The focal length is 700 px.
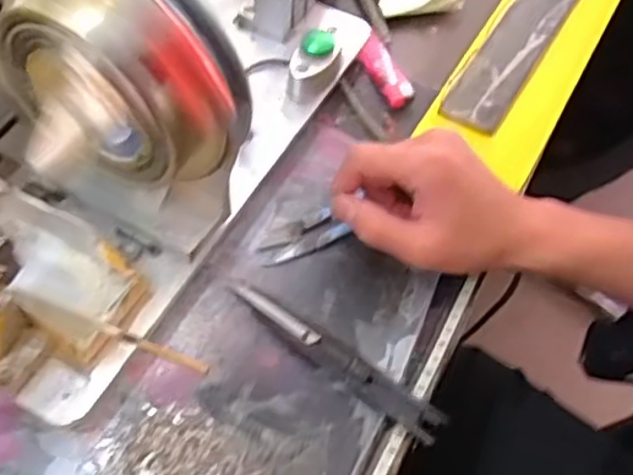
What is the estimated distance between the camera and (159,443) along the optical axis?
0.36 meters

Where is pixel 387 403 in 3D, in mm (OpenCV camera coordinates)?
(39, 91, 390)

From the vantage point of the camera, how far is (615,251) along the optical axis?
410 millimetres

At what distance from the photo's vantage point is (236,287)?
413mm

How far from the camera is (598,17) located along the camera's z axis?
2.002 ft

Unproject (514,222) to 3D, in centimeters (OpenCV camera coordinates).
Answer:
(11.5, -0.9, 41.1)

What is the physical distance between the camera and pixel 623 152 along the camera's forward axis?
3.667 feet

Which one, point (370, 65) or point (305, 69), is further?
point (370, 65)

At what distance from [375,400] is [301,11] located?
29.5cm

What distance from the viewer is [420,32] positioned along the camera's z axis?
563 mm

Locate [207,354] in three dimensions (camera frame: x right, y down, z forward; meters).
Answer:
(-0.063, 0.067, 0.399)

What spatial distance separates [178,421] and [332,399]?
0.281ft

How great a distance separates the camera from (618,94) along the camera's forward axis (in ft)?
2.88

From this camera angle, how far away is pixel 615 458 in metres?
0.48

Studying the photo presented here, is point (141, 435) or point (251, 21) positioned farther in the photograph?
point (251, 21)

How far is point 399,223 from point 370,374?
86mm

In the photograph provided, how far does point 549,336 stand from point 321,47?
1.907 feet

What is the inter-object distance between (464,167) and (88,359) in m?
0.23

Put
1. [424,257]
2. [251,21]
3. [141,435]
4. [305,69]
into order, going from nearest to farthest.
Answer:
[141,435]
[424,257]
[305,69]
[251,21]

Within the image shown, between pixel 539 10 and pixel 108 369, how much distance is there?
1.399 feet

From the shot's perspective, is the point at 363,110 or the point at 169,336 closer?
the point at 169,336

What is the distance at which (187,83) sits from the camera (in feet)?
0.82

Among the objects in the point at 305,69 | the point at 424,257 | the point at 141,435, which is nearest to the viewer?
the point at 141,435
